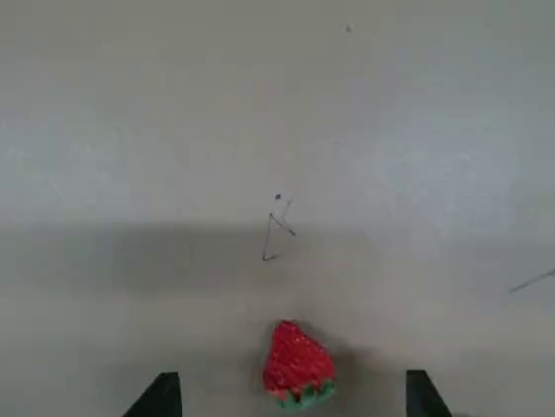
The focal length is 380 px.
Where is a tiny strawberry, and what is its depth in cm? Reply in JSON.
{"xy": [297, 365], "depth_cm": 16.2}
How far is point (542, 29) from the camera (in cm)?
17.3
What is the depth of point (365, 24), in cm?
17.3
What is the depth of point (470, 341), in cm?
18.2
